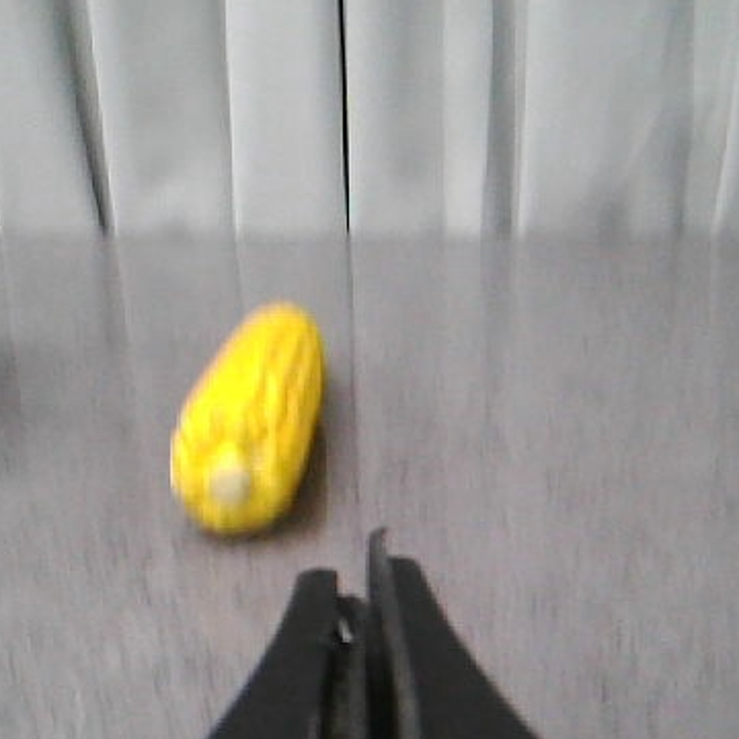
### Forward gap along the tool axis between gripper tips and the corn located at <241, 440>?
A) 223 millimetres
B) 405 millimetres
A

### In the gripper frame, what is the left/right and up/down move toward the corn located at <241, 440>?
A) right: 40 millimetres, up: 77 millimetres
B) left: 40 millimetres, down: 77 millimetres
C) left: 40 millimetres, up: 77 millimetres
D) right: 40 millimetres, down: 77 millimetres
B

